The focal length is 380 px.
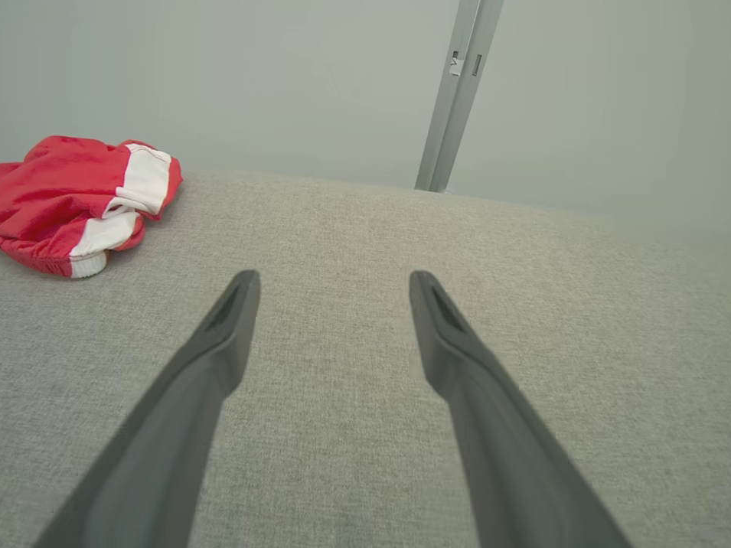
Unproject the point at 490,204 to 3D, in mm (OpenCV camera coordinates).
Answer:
(149, -84, 465)

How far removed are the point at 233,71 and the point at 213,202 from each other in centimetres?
42.2

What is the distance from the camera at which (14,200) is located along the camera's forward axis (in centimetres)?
23.8

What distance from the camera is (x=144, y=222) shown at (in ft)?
1.003

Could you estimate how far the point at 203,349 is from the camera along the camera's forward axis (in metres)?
0.073

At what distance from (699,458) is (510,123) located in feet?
2.171

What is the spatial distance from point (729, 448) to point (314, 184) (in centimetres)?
39.8

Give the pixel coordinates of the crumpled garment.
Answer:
(63,197)

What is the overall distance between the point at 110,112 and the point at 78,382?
69.7 cm

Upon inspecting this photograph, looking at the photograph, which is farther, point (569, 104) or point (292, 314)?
point (569, 104)

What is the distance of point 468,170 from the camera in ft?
2.611

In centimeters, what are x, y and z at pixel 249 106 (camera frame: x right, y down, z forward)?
(-21.8, -32.0, 67.6)

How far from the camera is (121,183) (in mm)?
293

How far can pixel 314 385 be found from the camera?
0.209m

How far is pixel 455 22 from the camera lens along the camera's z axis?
2.055 feet

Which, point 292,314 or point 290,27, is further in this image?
point 290,27

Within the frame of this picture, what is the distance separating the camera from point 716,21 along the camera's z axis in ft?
2.144

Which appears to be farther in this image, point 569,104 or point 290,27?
point 569,104
